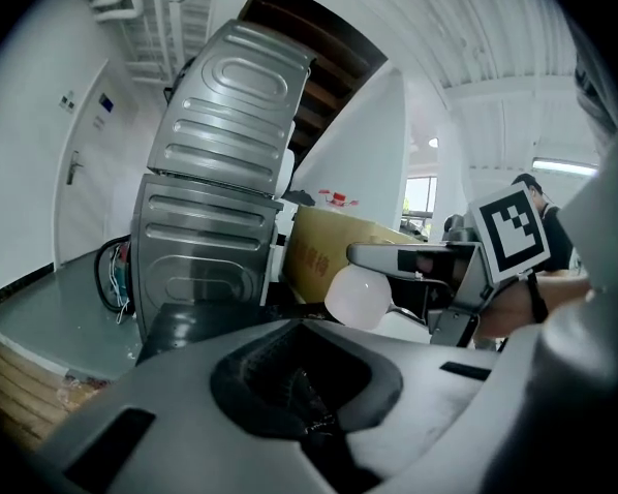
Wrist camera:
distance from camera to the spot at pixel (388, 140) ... 102.3 cm
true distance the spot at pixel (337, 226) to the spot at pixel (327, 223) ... 6.8 cm
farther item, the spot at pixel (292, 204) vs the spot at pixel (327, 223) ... the spot at pixel (292, 204)
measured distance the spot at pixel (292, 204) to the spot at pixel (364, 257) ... 118.4 cm
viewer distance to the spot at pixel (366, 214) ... 117.7 cm
